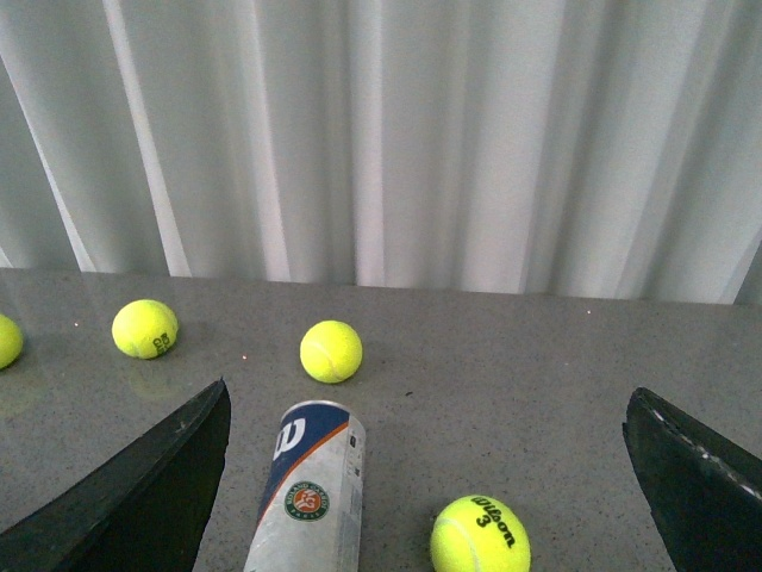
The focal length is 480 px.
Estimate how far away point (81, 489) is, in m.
0.067
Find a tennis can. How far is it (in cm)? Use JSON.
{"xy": [311, 493], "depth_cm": 32.8}
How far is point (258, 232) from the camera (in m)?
0.713
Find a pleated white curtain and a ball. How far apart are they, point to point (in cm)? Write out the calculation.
Pleated white curtain: at (476, 143), depth: about 61.7 cm
Ball: at (331, 350), depth: about 50.0 cm
Gap across the image: about 31.0 cm
Depth gap = 61.7 - 50.0 = 11.7 cm
Distance = sqrt(gap across the image^2 + depth gap^2) = sqrt(31.0^2 + 11.7^2) = 33.1 cm
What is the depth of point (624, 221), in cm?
63.9
